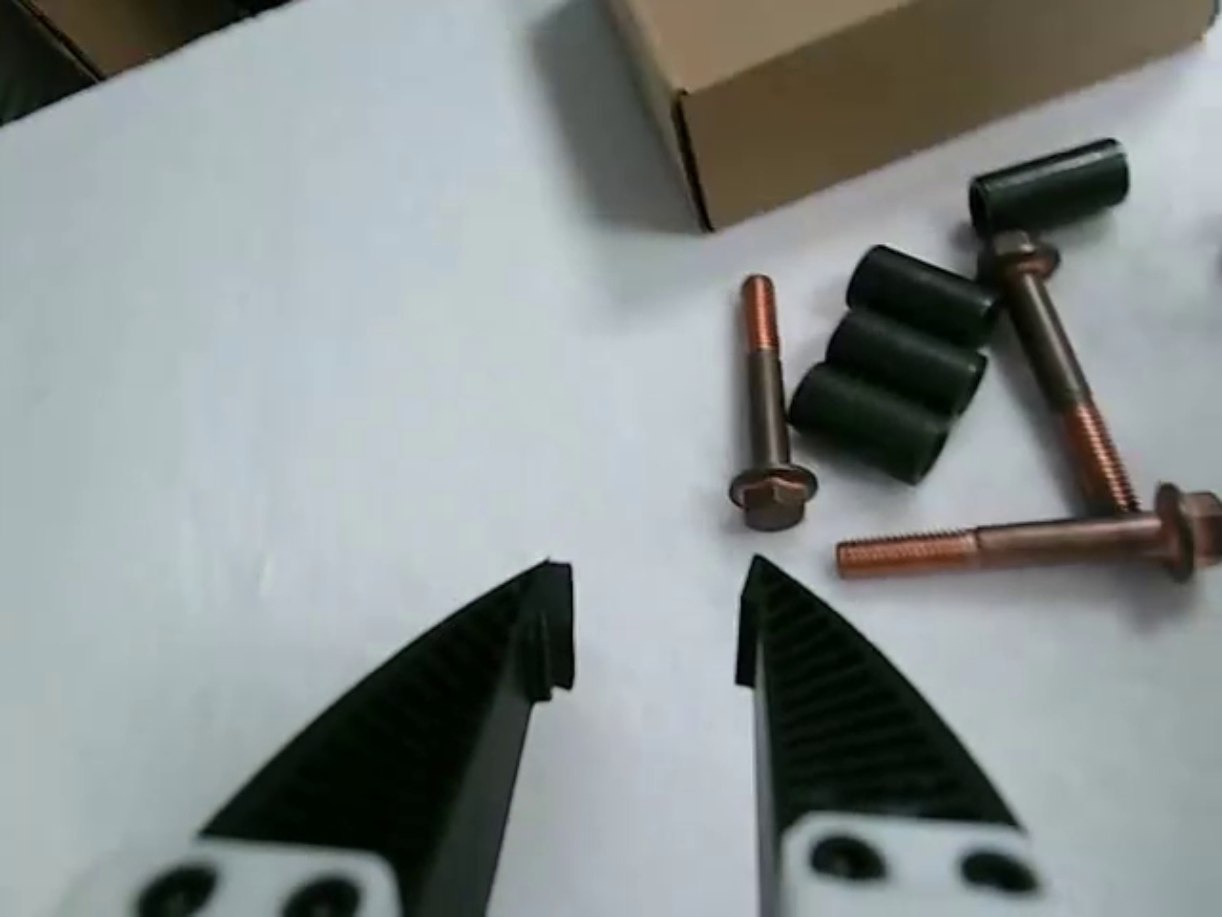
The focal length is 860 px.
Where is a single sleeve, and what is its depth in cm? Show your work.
Location: (1049, 186)
Opposite edges: (1039, 157), (1060, 227)
Size in pixels = sqrt((1060 - 1039)**2 + (227 - 157)**2) = 73 px
Physical size ~ 1.9 cm
Depth = focal length * physical size / size in pixels = 860 * 1.9 / 73 = 22.4 cm
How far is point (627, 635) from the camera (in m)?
0.206
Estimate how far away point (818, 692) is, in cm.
10.4
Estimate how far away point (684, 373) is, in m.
0.238
